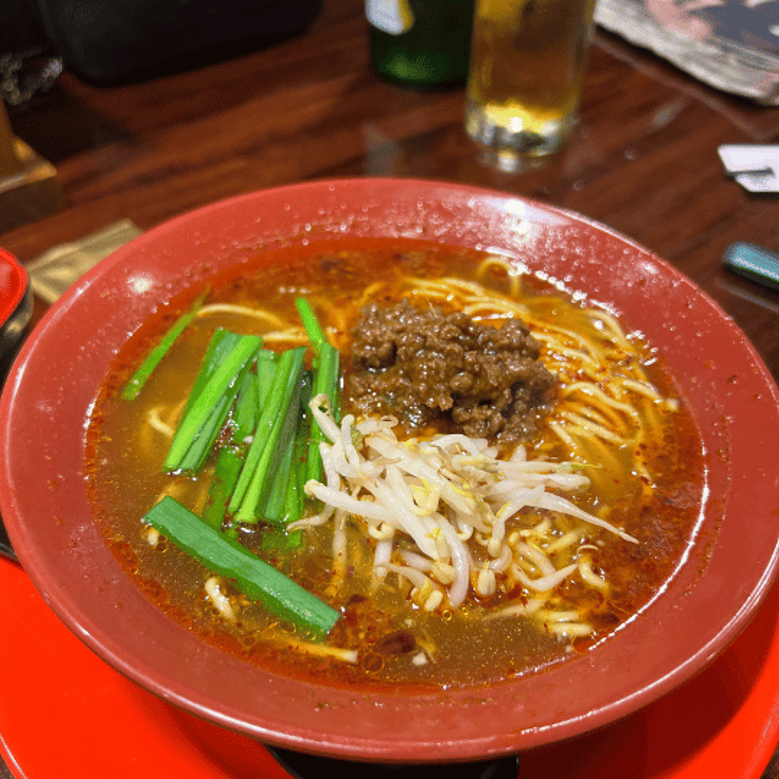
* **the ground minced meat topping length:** 5.9 cm
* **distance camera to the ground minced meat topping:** 30.9 cm
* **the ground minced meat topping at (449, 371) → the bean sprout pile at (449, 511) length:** 4.1 cm
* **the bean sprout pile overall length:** 8.4 cm
